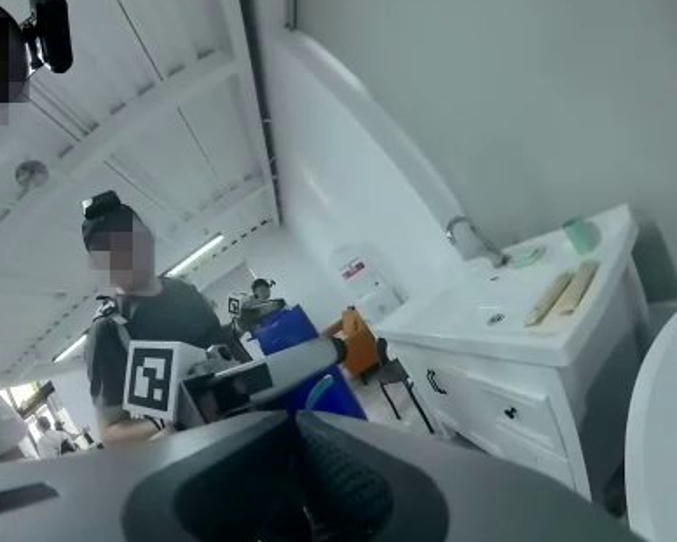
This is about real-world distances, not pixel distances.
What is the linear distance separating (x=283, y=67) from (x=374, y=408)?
2842 millimetres

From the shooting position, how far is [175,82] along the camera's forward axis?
4.860 feet

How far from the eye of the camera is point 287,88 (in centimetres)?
172.1

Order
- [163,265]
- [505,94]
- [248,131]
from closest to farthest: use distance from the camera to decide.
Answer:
1. [505,94]
2. [248,131]
3. [163,265]

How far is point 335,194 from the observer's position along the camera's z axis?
2271 millimetres

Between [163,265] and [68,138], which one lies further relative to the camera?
[163,265]

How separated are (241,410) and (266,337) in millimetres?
68

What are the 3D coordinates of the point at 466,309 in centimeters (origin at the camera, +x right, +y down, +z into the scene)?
(43.9, 12.7, 87.5)

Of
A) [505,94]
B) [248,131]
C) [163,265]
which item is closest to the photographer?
[505,94]

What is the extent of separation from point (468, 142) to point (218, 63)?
1.808 metres

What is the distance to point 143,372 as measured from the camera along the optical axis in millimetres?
180

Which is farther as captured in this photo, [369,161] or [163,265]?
[163,265]

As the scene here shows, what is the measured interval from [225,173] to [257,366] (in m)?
3.608

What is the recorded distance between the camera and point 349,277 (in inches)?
96.69

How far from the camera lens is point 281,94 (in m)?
1.860

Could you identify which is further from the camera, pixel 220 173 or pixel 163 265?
pixel 163 265

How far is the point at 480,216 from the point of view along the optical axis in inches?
49.86

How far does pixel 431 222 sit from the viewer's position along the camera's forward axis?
137.2cm

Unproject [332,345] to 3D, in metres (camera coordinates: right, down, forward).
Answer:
(-0.004, 0.058, 0.201)

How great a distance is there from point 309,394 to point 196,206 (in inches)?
153.72

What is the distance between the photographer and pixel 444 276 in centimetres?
154.5

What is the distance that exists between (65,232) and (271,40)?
8.568ft

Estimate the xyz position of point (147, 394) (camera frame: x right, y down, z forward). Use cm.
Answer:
(-15.6, 10.5, 17.2)
